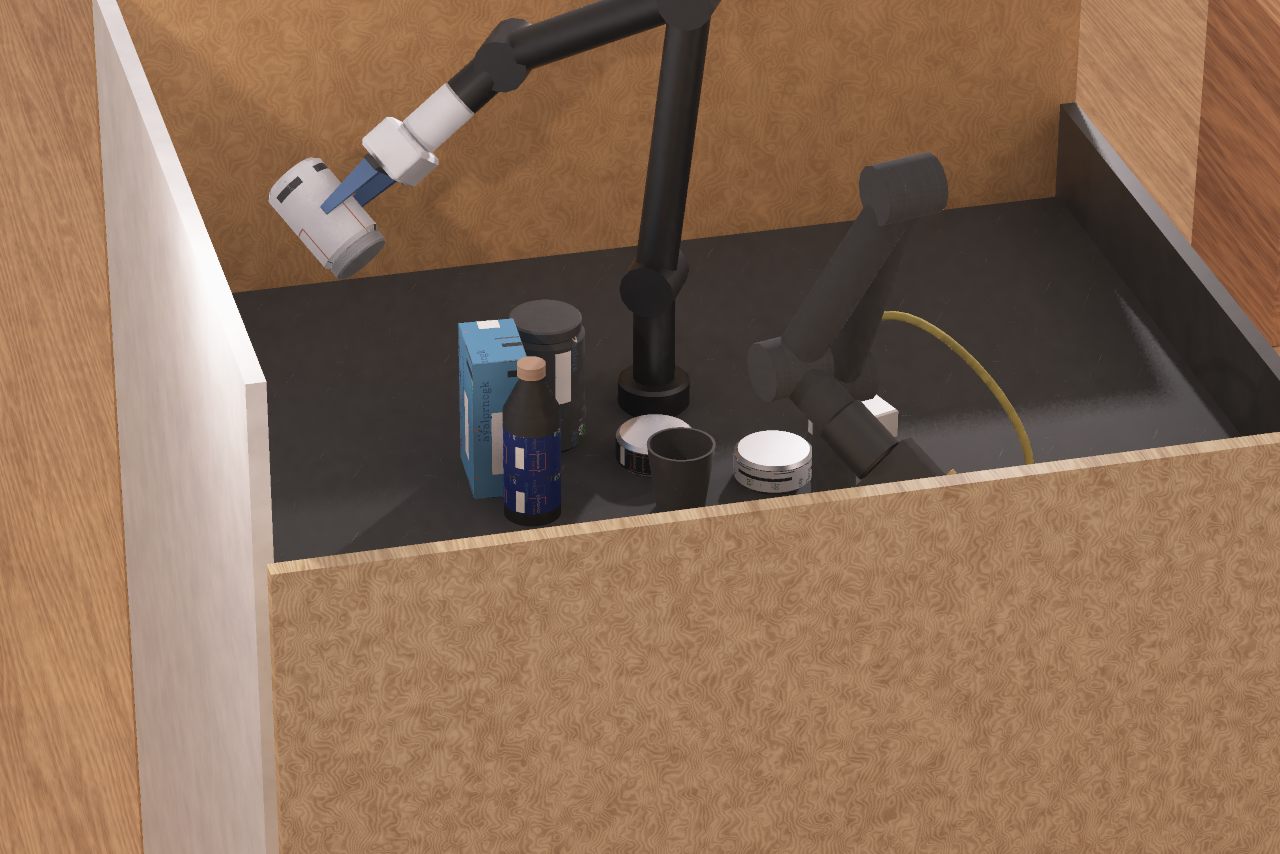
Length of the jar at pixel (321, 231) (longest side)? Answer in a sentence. At full length, the jar at pixel (321, 231) measures close to 0.13 metres.
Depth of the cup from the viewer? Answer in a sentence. Relative to the camera, the cup sits at a depth of 4.75 metres.
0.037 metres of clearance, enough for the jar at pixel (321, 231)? nope
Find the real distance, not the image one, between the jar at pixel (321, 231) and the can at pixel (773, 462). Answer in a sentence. The real-world distance between the jar at pixel (321, 231) and the can at pixel (773, 462) is approximately 0.57 metres.
